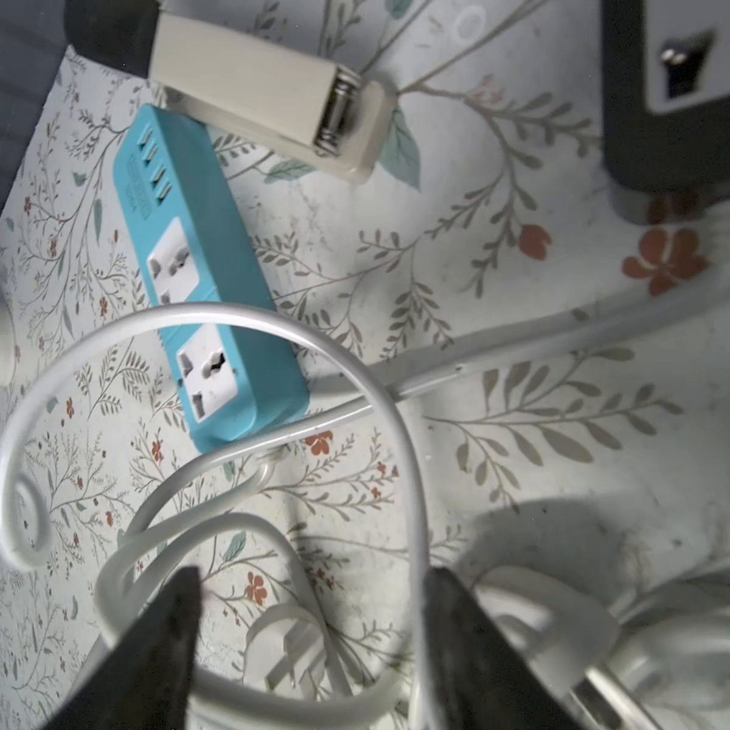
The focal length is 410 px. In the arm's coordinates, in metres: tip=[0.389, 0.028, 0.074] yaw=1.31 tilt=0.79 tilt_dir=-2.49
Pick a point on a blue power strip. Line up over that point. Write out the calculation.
Blue power strip: pixel (236, 368)
Spot straight below the gripper: (436, 508)
Error right in the image ~ -0.070 m
Error up in the image ~ 0.045 m
Image right, in the arm's axes = (cos(yaw), sin(yaw)) = (cos(1.31), sin(1.31)) = (0.258, 0.966)
Image up, in the arm's axes = (-sin(yaw), cos(yaw)) = (-0.966, 0.258)
Move = error right * image right + error up * image up = -0.070 * (0.258, 0.966) + 0.045 * (-0.966, 0.258) = (-0.062, -0.056) m
Target = tip + move = (0.389, 0.028) + (-0.062, -0.056) = (0.327, -0.028) m
Length of the move = sqrt((-0.062)**2 + (-0.056)**2) = 0.084 m
Already lined up (within 0.02 m)? 0.084 >= 0.02, so no
